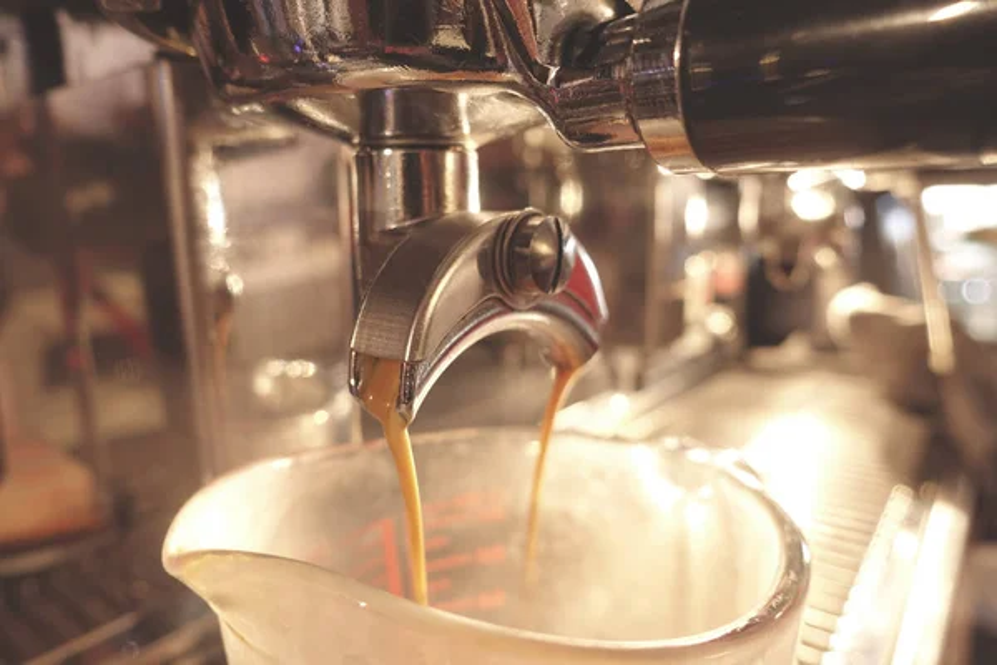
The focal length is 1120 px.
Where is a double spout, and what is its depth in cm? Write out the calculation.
Location: (454, 256)
Opposite edges: (364, 97), (554, 363)
Size in the image = sqrt((554 - 364)**2 + (363 - 97)**2) = 327 px
True size ~ 5.6 cm
Depth = focal length * true size / size in the image = 1120 * 5.6 / 327 = 19.2 cm
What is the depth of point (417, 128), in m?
0.197
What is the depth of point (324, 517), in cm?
23.5
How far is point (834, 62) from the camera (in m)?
0.149
